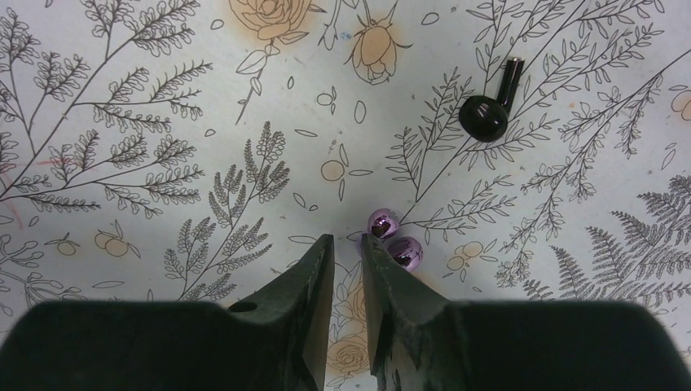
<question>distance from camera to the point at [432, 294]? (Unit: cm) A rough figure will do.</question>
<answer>9 cm</answer>
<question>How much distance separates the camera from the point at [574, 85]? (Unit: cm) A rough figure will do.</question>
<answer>13 cm</answer>
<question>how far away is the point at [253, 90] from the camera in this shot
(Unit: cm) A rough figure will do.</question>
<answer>13 cm</answer>
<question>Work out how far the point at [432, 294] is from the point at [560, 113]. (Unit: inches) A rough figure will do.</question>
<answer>4 in</answer>
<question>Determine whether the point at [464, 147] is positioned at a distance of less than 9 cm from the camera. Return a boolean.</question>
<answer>false</answer>
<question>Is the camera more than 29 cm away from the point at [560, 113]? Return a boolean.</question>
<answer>false</answer>
